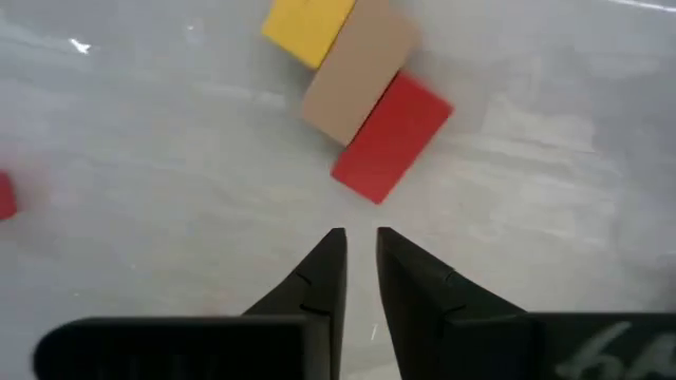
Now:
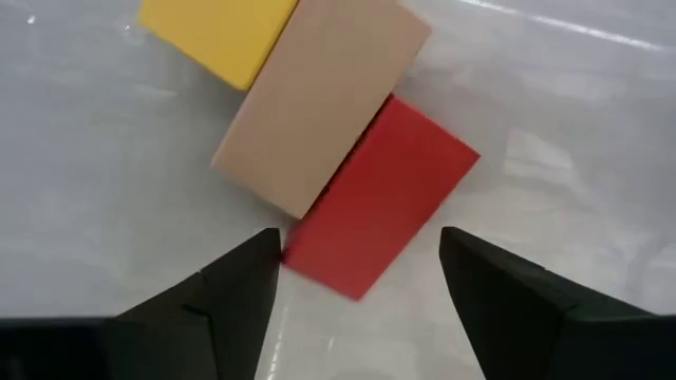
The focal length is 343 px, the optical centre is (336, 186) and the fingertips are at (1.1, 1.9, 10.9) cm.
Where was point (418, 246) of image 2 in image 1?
[415, 169]
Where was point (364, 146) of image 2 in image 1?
[382, 104]
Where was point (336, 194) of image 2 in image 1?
[365, 135]
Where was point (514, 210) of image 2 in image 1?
[489, 148]
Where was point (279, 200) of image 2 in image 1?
[334, 135]
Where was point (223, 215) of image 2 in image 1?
[298, 144]
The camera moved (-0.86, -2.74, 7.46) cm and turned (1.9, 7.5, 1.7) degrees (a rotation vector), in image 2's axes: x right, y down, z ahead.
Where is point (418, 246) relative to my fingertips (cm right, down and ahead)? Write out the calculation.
Same point in image 1: (415, 169)
Lens distortion: small
Without the rotation = (415, 169) rotated by (-1.9, -7.5, -1.7) degrees = (368, 179)
Shift in y = 179 - 246 = -67 px
Pixels from centre = 179 - 186 = -7 px
Depth = (focal length * move down - pixels from centre * move ahead) / shift = (343 * (-2.74) - (-7) * 7.46) / (-67) = (-939.82 - (-52.22)) / (-67) = -887.6 / (-67) = 13.2 cm
Right of the camera = (x - centre x) * depth / focal length = (418 - 336) * 13.2 / 343 = 3.2 cm
Down from the camera = (y - centre y) * depth / focal length = (246 - 186) * 13.2 / 343 = 2.3 cm
From the fingertips = (right, down, depth) - fingertips = (3.2, 2.3, 13.2) - (1.1, 1.9, 10.9) = (2.1, 0.4, 2.3) cm
Between the fingers? no
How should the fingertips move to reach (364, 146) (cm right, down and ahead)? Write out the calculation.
Same point in image 1: (382, 104)
Lens distortion: small
Without the rotation = (382, 104) rotated by (-1.9, -7.5, -1.7) degrees = (334, 116)
Shift in x = 334 - 364 = -30 px
Pixels from centre = 334 - 336 = -2 px
Depth = (focal length * move right - pixels from centre * move ahead) / shift = (343 * (-0.86) - (-2) * 7.46) / (-30) = (-294.98 - (-14.92)) / (-30) = -280.06 / (-30) = 9.3 cm
Right of the camera = (x - centre x) * depth / focal length = (364 - 336) * 9.3 / 343 = 0.8 cm
Down from the camera = (y - centre y) * depth / focal length = (146 - 186) * 9.3 / 343 = -1.1 cm
From the fingertips = (right, down, depth) - fingertips = (0.8, -1.1, 9.3) - (1.1, 1.9, 10.9) = (-0.3, -3.0, -1.6) cm
Between the fingers? no
